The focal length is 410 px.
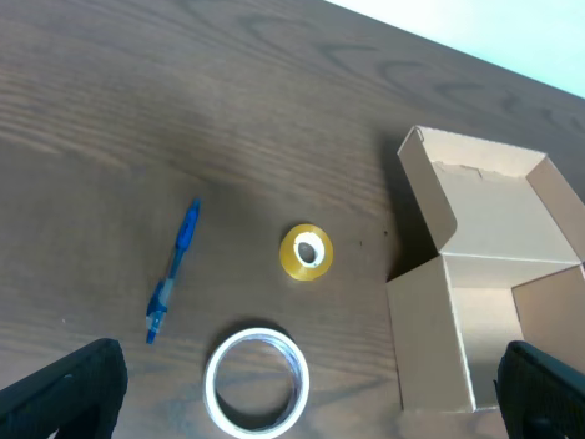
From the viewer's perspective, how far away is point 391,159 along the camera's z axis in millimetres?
529

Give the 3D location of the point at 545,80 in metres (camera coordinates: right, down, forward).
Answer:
(0.470, -0.258, 0.727)

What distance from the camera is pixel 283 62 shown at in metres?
0.531

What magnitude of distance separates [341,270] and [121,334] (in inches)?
8.76

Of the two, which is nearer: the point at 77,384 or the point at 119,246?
the point at 77,384

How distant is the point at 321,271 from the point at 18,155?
305mm

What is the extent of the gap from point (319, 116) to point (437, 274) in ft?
0.833

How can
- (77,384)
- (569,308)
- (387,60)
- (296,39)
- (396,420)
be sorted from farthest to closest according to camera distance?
(387,60), (296,39), (569,308), (396,420), (77,384)

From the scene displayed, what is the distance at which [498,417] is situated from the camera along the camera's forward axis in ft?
1.420

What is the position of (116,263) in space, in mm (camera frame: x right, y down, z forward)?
(-158, 40, 370)

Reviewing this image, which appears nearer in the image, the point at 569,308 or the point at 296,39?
the point at 569,308

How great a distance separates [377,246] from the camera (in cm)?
46.7

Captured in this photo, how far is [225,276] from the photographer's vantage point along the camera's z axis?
0.397 metres

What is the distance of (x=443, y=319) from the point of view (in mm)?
358

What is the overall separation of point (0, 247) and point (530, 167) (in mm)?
564

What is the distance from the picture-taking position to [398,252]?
474 mm

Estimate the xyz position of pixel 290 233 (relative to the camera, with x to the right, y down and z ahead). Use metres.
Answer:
(-0.002, 0.015, 0.419)

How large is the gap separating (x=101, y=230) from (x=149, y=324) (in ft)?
0.321

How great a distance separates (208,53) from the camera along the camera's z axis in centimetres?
49.8

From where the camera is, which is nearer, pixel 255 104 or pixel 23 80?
pixel 23 80

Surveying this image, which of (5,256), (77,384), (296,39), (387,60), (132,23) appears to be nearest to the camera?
(77,384)

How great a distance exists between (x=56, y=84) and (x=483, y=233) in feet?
1.511

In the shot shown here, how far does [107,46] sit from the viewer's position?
454 mm
